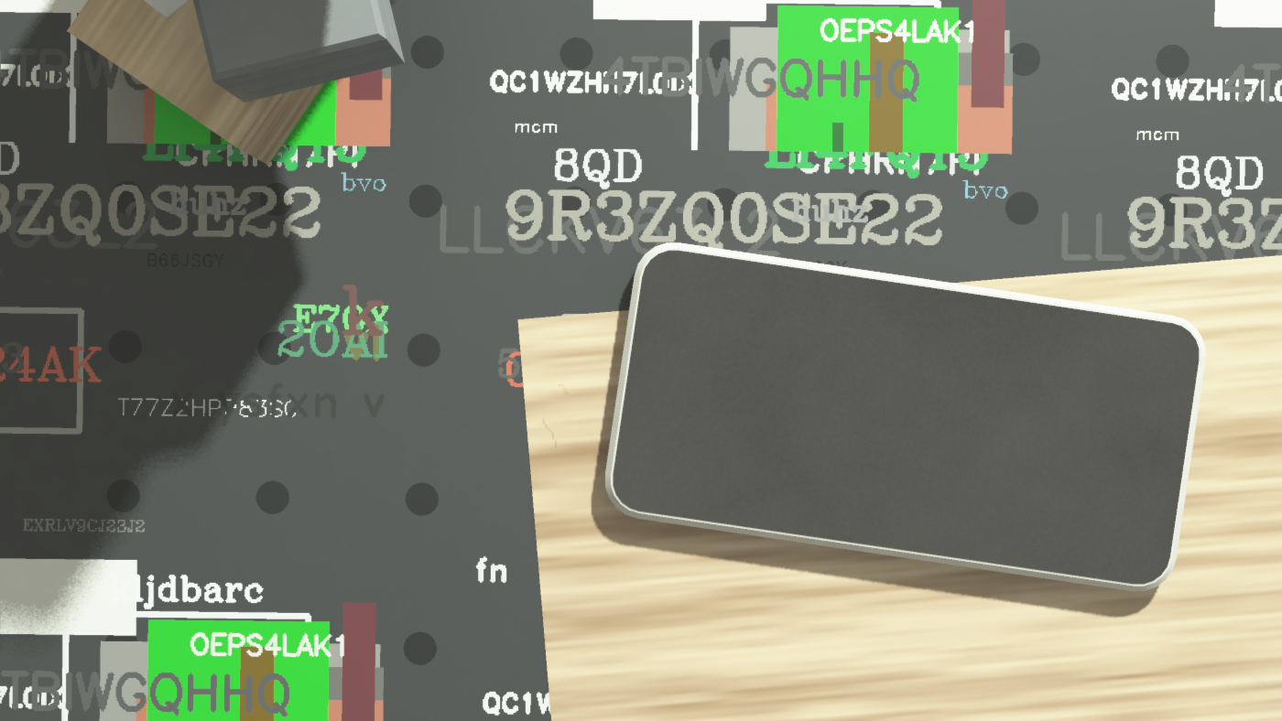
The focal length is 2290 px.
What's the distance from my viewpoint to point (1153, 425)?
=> It's 58.3 cm away.
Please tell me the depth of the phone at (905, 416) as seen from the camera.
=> Maybe 58.3 cm.
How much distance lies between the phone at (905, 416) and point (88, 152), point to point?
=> Just about 22.1 cm.
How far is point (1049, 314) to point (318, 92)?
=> They're about 19.6 cm apart.
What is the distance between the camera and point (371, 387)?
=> Depth: 59.1 cm.
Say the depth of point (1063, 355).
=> About 58.3 cm.
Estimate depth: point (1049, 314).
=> Its depth is about 58.3 cm.
